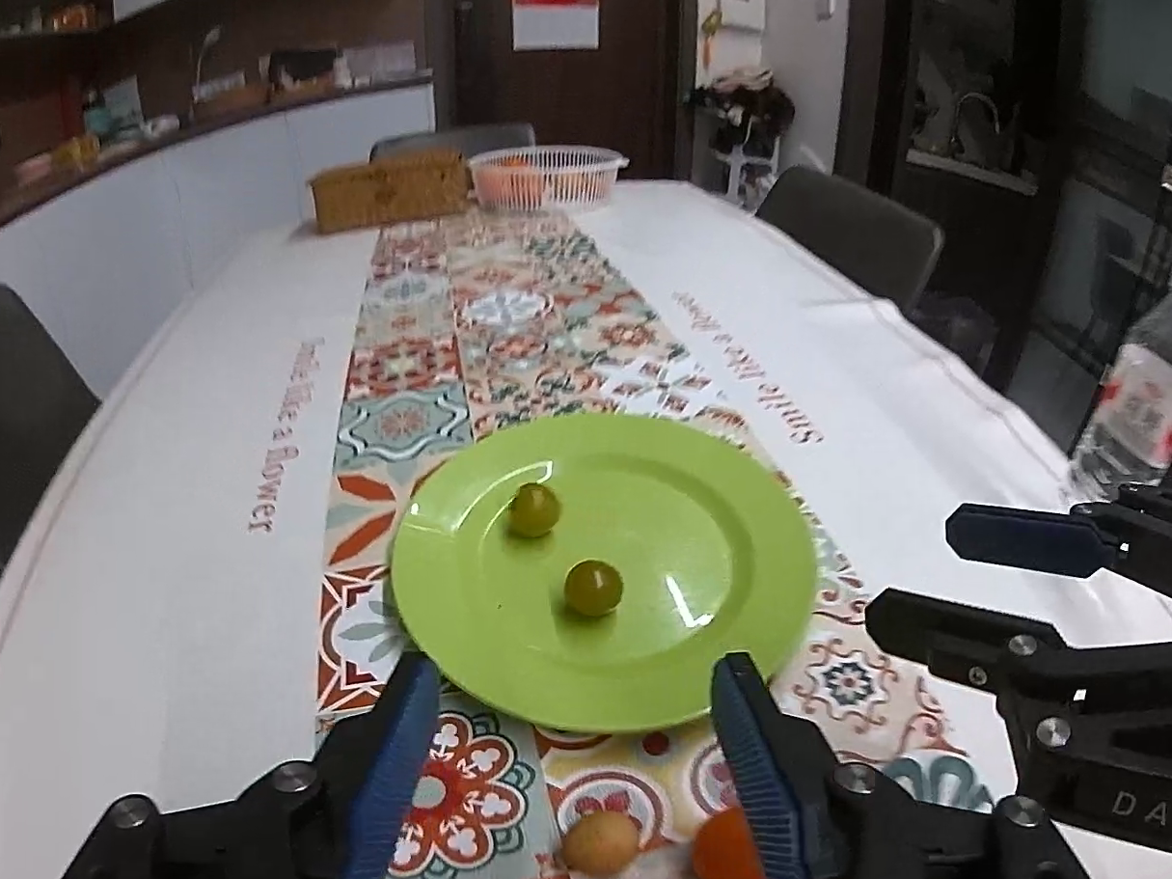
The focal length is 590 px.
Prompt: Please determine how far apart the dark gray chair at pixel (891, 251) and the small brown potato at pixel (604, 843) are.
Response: I get 71 centimetres.

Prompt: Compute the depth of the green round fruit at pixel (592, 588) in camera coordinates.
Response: Close to 27 centimetres.

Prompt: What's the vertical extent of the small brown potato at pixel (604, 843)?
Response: I'd say 2 centimetres.

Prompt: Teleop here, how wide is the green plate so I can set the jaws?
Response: 21 centimetres

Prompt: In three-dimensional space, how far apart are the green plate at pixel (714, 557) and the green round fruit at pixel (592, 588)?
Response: ~8 centimetres

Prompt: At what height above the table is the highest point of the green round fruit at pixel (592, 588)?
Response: It reaches 3 centimetres.

